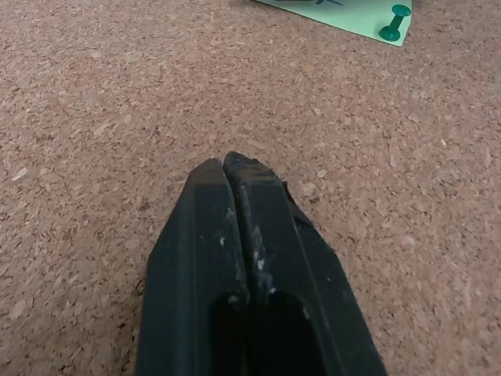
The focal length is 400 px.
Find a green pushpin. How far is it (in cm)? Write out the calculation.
Position in the image: (390, 34)
Edges: (386, 40), (404, 6)
Apparent span = √((404 - 386)² + (40 - 6)²) = 38 px
Physical span ≈ 1.4 cm
Distance from the camera = focal length · physical span / apparent span = 400 · 1.4 / 38 = 14.7 cm
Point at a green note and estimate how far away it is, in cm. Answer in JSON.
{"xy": [364, 12], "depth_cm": 16.3}
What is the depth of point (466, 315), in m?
0.086
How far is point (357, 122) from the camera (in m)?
0.123
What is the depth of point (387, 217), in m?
0.101
